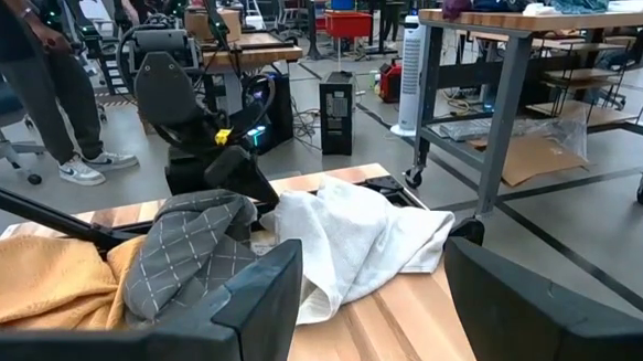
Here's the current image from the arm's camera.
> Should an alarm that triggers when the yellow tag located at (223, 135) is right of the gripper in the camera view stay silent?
yes
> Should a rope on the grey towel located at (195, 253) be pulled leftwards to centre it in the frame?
no
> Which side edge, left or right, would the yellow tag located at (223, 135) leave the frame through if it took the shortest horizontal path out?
left
